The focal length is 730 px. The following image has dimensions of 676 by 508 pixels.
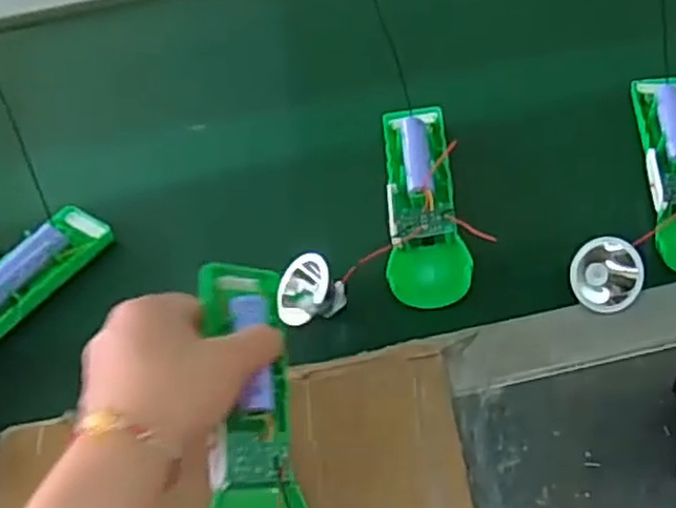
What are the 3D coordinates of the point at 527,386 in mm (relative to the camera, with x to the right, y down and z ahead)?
(109, 76, 404)

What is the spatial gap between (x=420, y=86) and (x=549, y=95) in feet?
0.361

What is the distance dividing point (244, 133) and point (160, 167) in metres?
0.073

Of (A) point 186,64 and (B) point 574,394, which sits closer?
(B) point 574,394

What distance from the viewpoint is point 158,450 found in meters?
0.306

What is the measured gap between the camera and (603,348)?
40.2 cm

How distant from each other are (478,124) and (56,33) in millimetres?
340

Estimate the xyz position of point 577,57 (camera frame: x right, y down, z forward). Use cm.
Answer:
(19.5, -15.9, 58.9)

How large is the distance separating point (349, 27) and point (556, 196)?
0.223m

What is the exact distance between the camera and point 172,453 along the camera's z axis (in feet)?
1.018

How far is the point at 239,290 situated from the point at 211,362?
7.7 centimetres

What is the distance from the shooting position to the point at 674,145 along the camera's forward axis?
443 mm

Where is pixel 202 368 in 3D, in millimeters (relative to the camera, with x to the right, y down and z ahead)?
(-59, 53, 346)

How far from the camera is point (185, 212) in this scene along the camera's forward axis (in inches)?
25.37

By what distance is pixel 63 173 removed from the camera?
0.636 m

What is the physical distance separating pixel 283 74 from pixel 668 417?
1.412 feet

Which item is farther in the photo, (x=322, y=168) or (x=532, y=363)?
(x=322, y=168)

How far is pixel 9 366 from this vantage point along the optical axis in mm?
512

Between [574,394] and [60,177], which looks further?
[60,177]

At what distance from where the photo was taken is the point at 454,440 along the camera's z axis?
0.394m

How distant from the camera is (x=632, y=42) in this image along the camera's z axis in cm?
56.2
